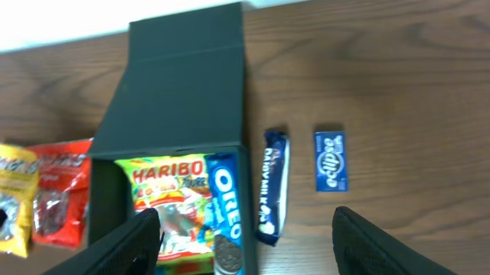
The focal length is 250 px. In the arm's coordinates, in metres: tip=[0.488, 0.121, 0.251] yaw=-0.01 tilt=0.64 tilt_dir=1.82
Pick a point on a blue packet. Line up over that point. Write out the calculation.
Blue packet: at (272, 199)
Going straight down, the gripper lands at: (277, 197)
Gap right in the picture ≈ -0.005 m
Gap up in the picture ≈ -0.003 m
Picture right, in the arm's axes = (cos(yaw), sin(yaw)) = (cos(-0.01), sin(-0.01)) = (1.000, -0.010)
Picture up, in the arm's axes = (-sin(yaw), cos(yaw)) = (0.010, 1.000)
Move = gap right × picture right + gap up × picture up = -0.005 × (1.000, -0.010) + (-0.003) × (0.010, 1.000) = (-0.005, -0.003) m
New position = tip + move = (0.488, 0.121) + (-0.005, -0.003) = (0.483, 0.118) m
Distance to move = √((-0.005)² + (-0.003)²) = 0.006 m
Lined up to begin with (within 0.02 m)? 0.006 < 0.02, so yes
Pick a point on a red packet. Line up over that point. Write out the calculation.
Red packet: at (62, 197)
Going straight down, the gripper lands at: (277, 197)
Gap right in the picture ≈ -0.312 m
Gap up in the picture ≈ -0.006 m
Picture right, in the arm's axes = (cos(yaw), sin(yaw)) = (cos(-0.01), sin(-0.01)) = (1.000, -0.010)
Picture up, in the arm's axes = (-sin(yaw), cos(yaw)) = (0.010, 1.000)
Move = gap right × picture right + gap up × picture up = -0.312 × (1.000, -0.010) + (-0.006) × (0.010, 1.000) = (-0.312, -0.003) m
New position = tip + move = (0.488, 0.121) + (-0.312, -0.003) = (0.176, 0.118) m
Distance to move = √((-0.312)² + (-0.003)²) = 0.312 m
Lined up to begin with (within 0.02 m)? 0.312 ≥ 0.02, so no
